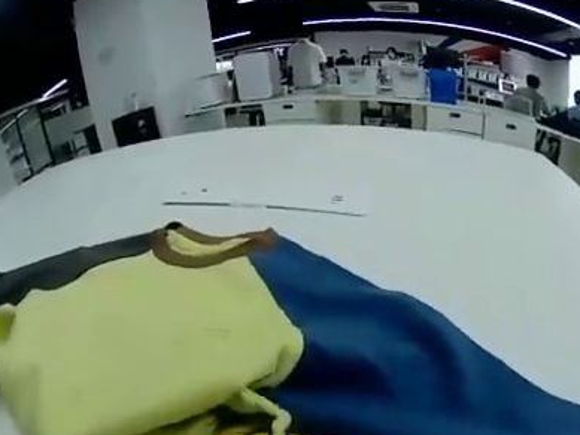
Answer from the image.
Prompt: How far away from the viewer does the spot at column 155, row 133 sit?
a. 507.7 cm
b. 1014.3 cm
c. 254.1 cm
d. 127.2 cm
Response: c.

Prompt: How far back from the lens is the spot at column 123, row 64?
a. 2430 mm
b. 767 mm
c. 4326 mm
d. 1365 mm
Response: a.

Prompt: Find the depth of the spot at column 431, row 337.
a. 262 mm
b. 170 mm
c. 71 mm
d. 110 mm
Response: b.

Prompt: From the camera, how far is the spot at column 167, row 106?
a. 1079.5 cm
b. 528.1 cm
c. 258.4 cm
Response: c.

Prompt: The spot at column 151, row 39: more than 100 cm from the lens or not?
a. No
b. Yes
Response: b.

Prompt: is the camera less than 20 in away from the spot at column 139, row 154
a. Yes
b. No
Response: b.

